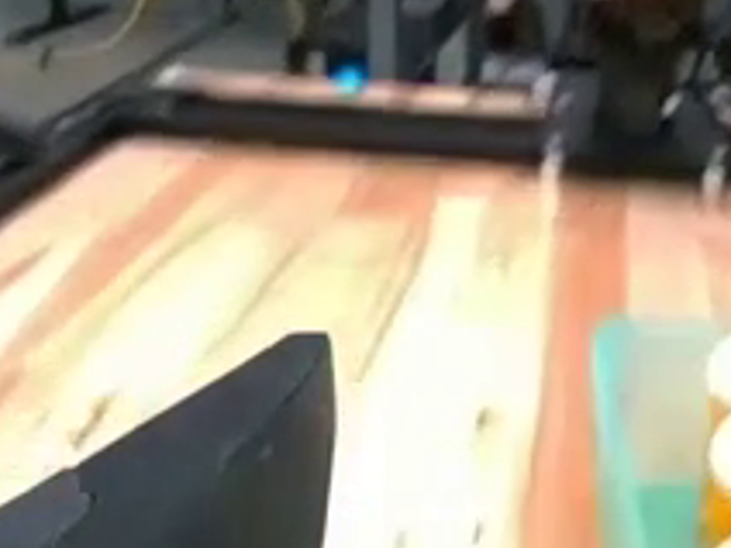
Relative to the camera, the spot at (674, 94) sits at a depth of 28.8 inches.
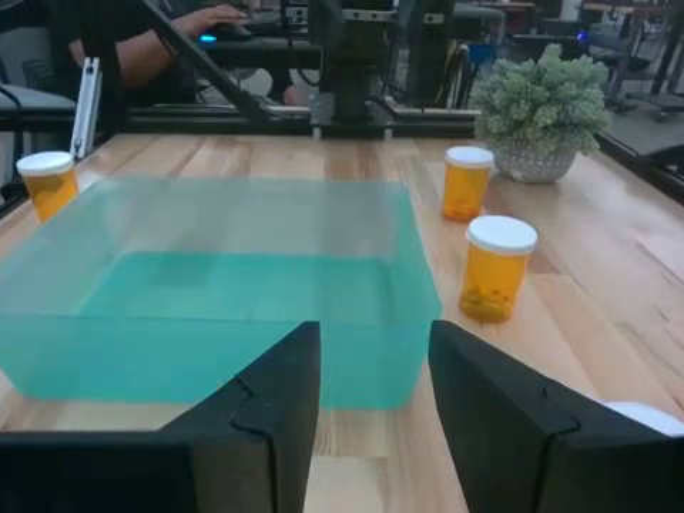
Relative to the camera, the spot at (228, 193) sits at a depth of 14.9 inches.
